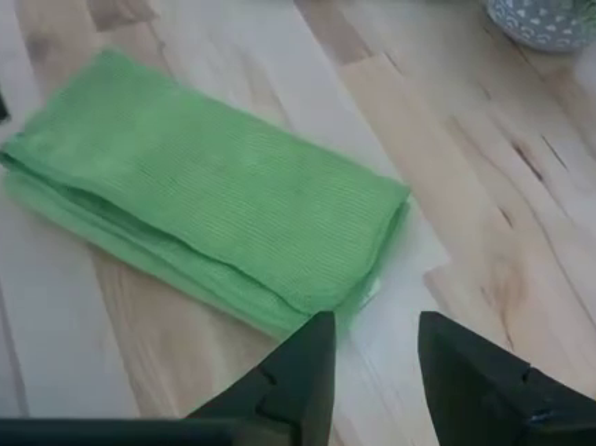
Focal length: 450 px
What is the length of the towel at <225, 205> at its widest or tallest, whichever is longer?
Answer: 198mm.
